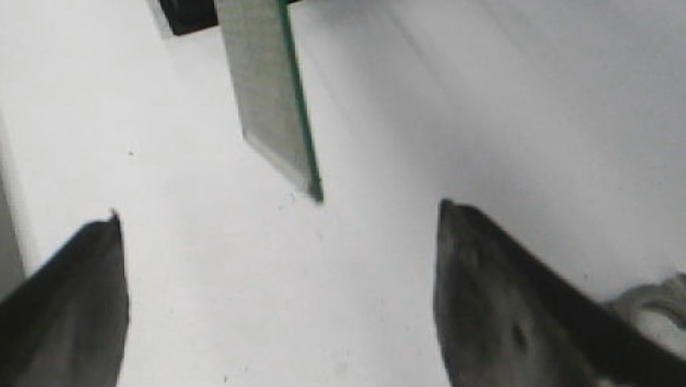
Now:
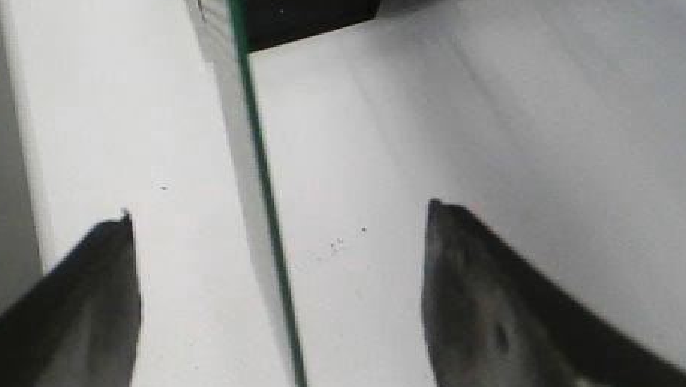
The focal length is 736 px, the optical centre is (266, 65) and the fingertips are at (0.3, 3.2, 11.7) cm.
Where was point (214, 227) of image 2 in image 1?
[182, 185]
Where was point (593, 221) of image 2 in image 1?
[524, 161]
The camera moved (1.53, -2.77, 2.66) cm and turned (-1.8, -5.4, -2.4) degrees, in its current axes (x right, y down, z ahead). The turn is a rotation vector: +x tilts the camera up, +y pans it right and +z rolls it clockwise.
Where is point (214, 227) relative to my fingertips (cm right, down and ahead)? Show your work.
Same point in image 1: (182, 185)
Lens distortion: small
With the camera's turn undone = (182, 185) rotated by (1.8, 5.4, 2.4) degrees = (248, 159)
Parallax in y = 159 - 227 = -68 px
Pixels from centre = 159 - 65 = 94 px
Depth = (focal length × move down - pixels from centre × move ahead) / parallax = (736 × (-2.77) - 94 × 2.66) / (-68) = (-2038.72 - 250.04) / (-68) = -2288.76 / (-68) = 33.7 cm
Right of the camera = (x - centre x) × depth / focal length = (214 - 266) × 33.7 / 736 = -2.4 cm
Down from the camera = (y - centre y) × depth / focal length = (227 - 65) × 33.7 / 736 = 7.4 cm
Offset = (right, down, depth) - fingertips = (-2.4, 7.4, 33.7) - (0.3, 3.2, 11.7) = (-2.7, 4.2, 22.0) cm
Between the fingers? no
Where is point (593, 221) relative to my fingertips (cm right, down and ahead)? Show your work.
Same point in image 1: (524, 161)
Lens distortion: small
With the camera's turn undone = (524, 161) rotated by (1.8, 5.4, 2.4) degrees = (600, 153)
Parallax in y = 153 - 221 = -68 px
Pixels from centre = 153 - 65 = 88 px
Depth = (focal length × move down - pixels from centre × move ahead) / parallax = (736 × (-2.77) - 88 × 2.66) / (-68) = (-2038.72 - 234.08) / (-68) = -2272.8 / (-68) = 33.4 cm
Right of the camera ≈ 14.7 cm
Down from the camera ≈ 7.0 cm
Offset = (right, down, depth) - fingertips = (14.7, 7.0, 33.4) - (0.3, 3.2, 11.7) = (14.4, 3.8, 21.7) cm
Between the fingers? no
